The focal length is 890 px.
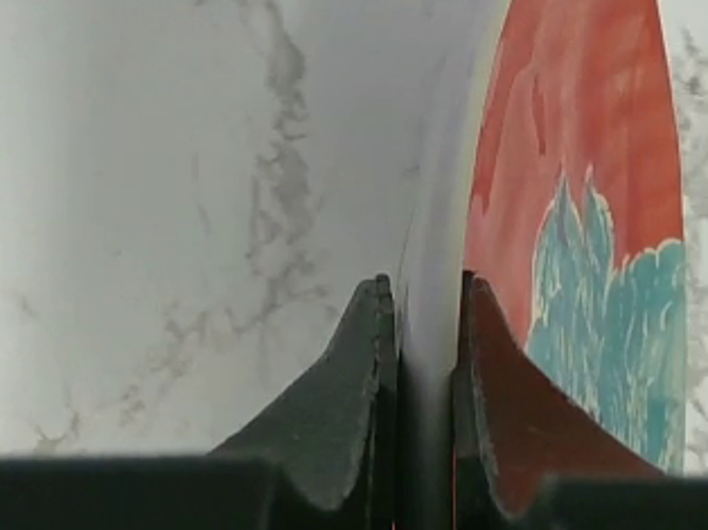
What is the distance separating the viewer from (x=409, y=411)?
98mm

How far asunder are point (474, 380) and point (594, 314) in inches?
5.51

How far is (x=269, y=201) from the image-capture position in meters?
0.253

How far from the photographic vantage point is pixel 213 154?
0.245 metres

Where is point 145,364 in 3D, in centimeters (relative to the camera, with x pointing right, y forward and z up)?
(-5.6, 24.7, -2.6)

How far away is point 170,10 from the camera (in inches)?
9.21

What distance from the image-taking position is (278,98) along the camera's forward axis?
0.818 feet

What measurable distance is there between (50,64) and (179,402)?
9.6 cm

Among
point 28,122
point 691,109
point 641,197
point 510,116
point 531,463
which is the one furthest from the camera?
point 691,109

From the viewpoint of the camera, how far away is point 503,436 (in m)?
0.084

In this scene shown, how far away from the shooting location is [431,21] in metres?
0.264

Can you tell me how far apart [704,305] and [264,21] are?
0.644 feet

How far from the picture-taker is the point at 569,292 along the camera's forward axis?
0.216 metres

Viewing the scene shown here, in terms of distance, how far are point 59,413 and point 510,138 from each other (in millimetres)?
140

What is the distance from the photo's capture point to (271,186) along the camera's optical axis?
0.253m

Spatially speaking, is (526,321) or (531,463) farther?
(526,321)

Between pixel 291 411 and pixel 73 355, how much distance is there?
16.1 centimetres

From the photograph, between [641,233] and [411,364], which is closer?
[411,364]

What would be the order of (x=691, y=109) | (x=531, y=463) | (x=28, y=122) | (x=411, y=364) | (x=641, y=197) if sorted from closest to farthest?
(x=531, y=463) → (x=411, y=364) → (x=28, y=122) → (x=641, y=197) → (x=691, y=109)

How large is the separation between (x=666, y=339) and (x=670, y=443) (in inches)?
1.33

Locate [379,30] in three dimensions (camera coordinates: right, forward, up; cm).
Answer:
(0.8, 25.8, 7.0)

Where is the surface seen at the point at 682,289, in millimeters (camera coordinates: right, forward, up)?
(105, 275, -8)

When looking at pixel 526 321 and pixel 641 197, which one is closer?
pixel 526 321
